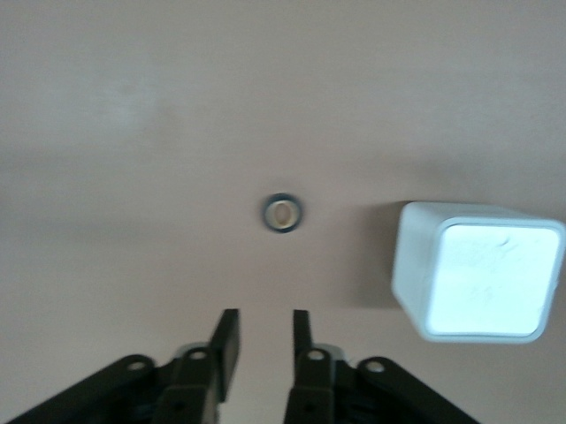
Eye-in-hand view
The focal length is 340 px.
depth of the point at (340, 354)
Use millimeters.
Somewhere near 527 millimeters.

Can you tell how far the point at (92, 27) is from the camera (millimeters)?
414 millimeters, roughly.

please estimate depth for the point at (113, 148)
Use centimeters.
The camera is 44.8 centimeters from the point at (113, 148).

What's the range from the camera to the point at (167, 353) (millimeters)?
Depth: 523 millimeters.

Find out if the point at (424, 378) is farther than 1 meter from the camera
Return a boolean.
false

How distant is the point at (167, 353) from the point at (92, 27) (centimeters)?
Roughly 45.8 centimeters in a straight line.

